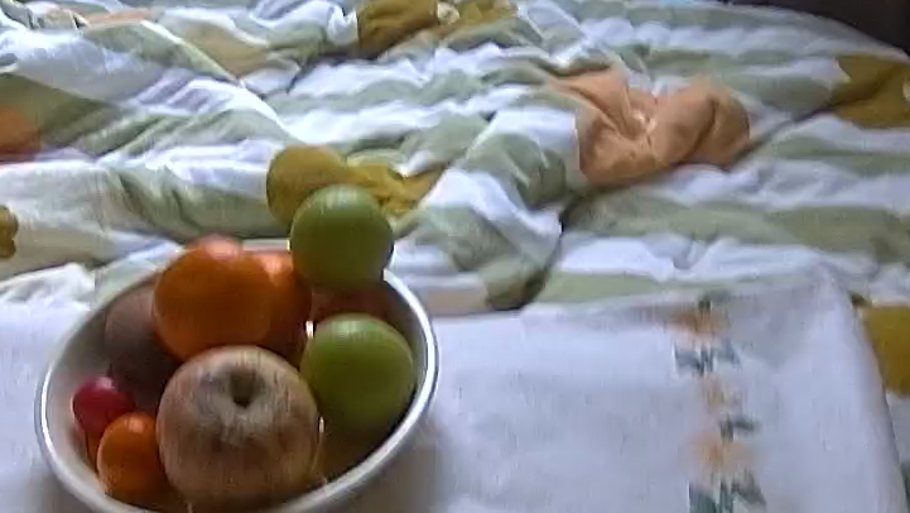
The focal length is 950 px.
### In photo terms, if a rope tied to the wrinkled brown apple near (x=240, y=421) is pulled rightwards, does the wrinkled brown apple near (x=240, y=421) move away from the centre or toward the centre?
toward the centre

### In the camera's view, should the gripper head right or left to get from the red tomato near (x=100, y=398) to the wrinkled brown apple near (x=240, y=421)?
right

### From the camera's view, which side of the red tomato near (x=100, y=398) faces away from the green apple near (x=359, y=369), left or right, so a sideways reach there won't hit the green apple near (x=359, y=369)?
left

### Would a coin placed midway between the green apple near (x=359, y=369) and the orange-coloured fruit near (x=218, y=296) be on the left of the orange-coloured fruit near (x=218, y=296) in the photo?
no

